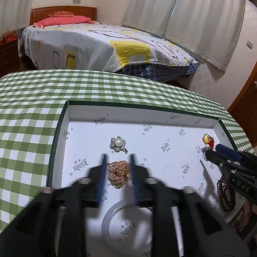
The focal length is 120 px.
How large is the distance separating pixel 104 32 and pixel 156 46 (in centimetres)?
33.0

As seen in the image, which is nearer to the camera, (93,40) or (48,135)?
(48,135)

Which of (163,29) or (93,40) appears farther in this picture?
(163,29)

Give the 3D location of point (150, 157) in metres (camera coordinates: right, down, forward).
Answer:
(0.030, 0.040, 0.161)

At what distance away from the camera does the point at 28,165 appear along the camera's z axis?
0.10 m

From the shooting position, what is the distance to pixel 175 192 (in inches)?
2.86

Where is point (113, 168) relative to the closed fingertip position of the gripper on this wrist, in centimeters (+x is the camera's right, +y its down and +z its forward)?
(-0.5, 1.2, 0.1)

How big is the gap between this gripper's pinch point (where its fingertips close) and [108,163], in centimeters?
1.9

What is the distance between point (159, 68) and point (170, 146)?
0.57m

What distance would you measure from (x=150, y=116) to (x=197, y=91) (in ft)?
5.35

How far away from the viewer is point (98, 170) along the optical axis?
0.09 metres

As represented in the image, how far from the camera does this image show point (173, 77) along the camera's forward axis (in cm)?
94.5

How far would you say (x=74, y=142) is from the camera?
0.475 feet

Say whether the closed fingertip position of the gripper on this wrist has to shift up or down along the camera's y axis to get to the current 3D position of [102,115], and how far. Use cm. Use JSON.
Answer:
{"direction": "up", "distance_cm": 5.3}

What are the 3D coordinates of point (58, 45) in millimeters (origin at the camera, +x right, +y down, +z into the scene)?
(-345, -425, 438)

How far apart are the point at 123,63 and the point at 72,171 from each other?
0.36 meters

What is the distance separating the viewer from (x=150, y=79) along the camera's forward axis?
0.53 m

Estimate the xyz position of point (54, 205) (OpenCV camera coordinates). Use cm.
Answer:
(-4.8, 5.2, 5.9)

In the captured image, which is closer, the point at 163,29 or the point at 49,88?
the point at 49,88

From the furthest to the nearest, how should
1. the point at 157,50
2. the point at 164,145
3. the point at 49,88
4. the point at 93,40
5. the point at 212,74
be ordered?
the point at 212,74 → the point at 157,50 → the point at 93,40 → the point at 49,88 → the point at 164,145

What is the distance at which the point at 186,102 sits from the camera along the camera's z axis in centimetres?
34.3

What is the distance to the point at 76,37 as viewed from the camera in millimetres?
358

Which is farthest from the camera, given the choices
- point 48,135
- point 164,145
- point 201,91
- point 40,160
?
point 201,91

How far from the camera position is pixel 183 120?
0.709 feet

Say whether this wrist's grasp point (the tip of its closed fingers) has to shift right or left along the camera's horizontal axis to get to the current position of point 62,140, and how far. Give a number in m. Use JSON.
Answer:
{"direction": "left", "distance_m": 0.066}

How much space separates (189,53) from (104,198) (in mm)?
1658

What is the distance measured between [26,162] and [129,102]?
21.1 centimetres
